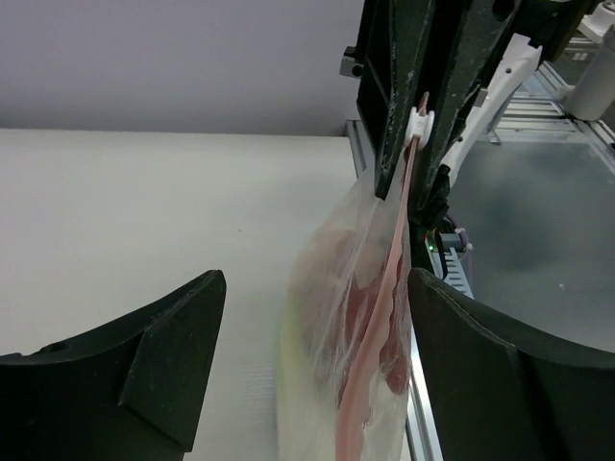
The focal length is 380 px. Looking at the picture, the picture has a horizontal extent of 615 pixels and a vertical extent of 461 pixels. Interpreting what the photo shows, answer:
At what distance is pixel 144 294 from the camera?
0.486 m

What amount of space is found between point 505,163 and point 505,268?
0.264 metres

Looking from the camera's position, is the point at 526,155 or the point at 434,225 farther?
the point at 526,155

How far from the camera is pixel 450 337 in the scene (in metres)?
0.102

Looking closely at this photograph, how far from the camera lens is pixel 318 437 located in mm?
391

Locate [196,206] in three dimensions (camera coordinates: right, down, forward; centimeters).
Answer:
(-18.3, -3.8, 59.2)

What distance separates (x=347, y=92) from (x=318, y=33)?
0.126m

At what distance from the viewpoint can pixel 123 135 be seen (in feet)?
2.275

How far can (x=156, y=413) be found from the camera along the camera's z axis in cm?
8.9

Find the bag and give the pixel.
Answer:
(346, 327)

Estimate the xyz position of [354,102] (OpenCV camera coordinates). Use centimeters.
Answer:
(8.2, -25.5, 74.0)

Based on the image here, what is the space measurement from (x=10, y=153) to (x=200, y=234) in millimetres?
389

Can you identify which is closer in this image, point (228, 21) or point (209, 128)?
point (228, 21)

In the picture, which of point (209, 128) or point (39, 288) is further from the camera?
point (209, 128)

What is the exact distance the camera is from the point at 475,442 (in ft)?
0.284

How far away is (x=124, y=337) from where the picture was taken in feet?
0.267

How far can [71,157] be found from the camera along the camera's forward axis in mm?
644

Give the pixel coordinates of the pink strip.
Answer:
[384, 317]

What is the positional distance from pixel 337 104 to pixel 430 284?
674 millimetres
